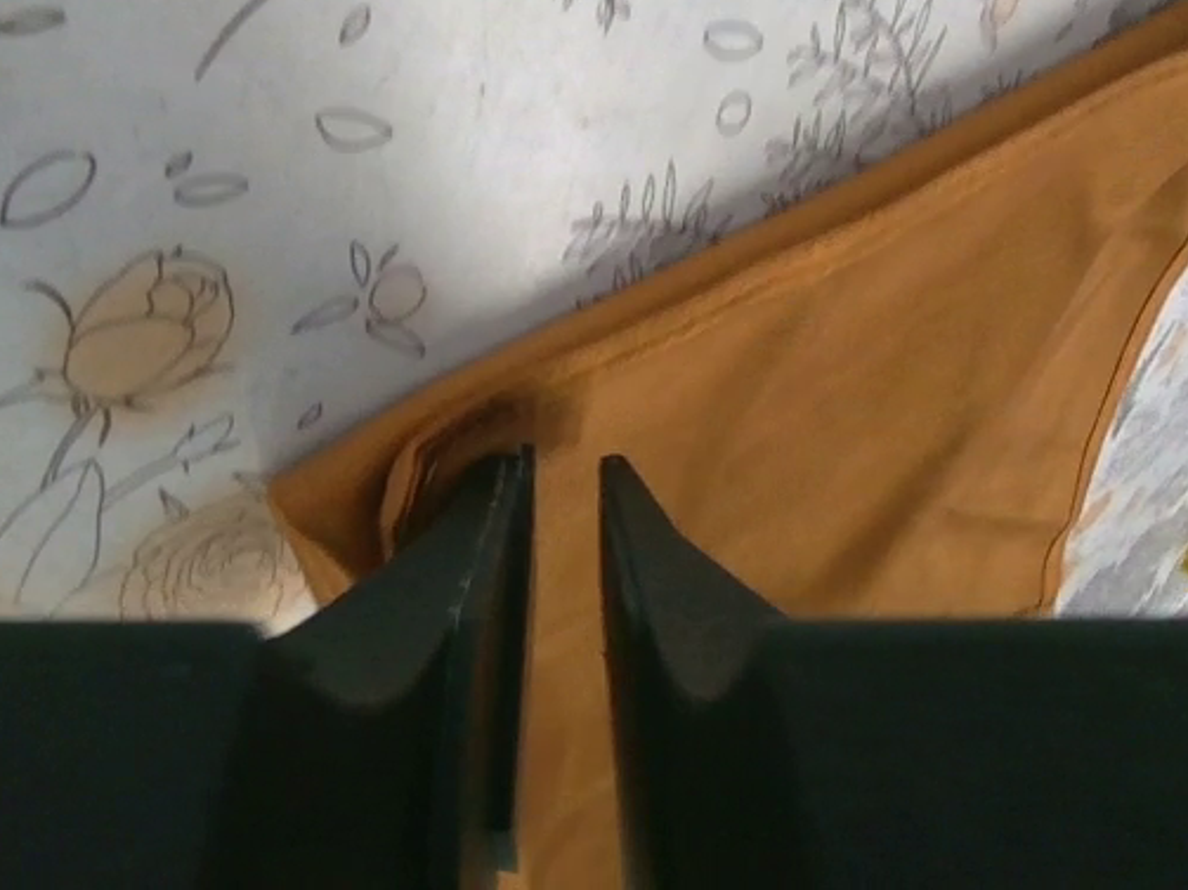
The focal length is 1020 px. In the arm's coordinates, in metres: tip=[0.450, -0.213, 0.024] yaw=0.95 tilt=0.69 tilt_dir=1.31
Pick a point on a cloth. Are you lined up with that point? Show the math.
Cloth: pixel (851, 383)
Where the gripper would land if it went straight down: (555, 458)
Offset right in the image ≈ 0.069 m
Offset up in the image ≈ -0.019 m, ignoring height (the point only appears above the landing spot because of the viewpoint)
Image right, in the arm's axes = (cos(yaw), sin(yaw)) = (cos(0.95), sin(0.95)) = (0.582, 0.813)
Image up, in the arm's axes = (-sin(yaw), cos(yaw)) = (-0.813, 0.582)
Move = offset right × image right + offset up × image up = 0.069 × (0.582, 0.813) + (-0.019) × (-0.813, 0.582) = (0.056, 0.045) m
Goal = tip + move = (0.450, -0.213) + (0.056, 0.045) = (0.506, -0.168) m
Length of the move = √(0.056² + 0.045²) = 0.072 m
Lined up (within 0.02 m)? 0.072 ≥ 0.02, so no
